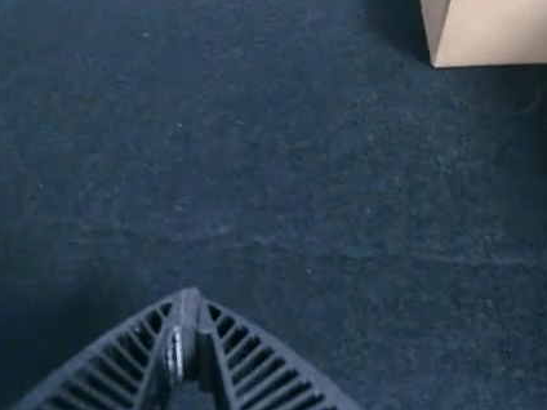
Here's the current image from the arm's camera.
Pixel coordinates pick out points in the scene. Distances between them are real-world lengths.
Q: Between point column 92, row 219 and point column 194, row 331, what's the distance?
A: Somewhere around 125 mm.
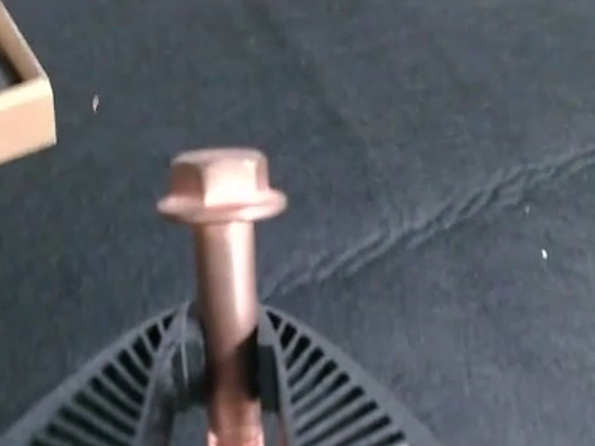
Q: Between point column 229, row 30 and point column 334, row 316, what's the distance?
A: Somewhere around 178 mm.
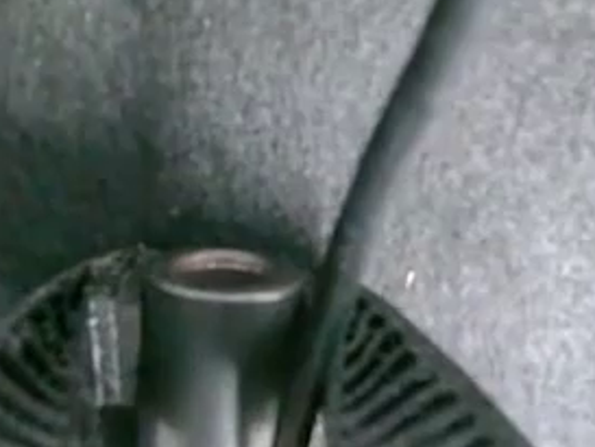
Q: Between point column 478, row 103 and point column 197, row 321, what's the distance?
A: Somewhere around 42 mm.
